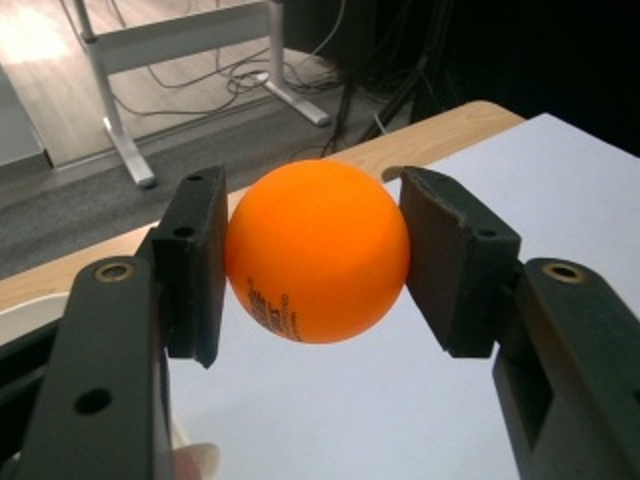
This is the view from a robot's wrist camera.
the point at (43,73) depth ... 215.0 cm
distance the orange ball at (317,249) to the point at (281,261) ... 0.9 cm
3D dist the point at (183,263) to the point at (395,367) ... 28.6 cm
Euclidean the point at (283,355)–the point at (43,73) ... 250.5 cm
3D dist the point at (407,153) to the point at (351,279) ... 51.5 cm
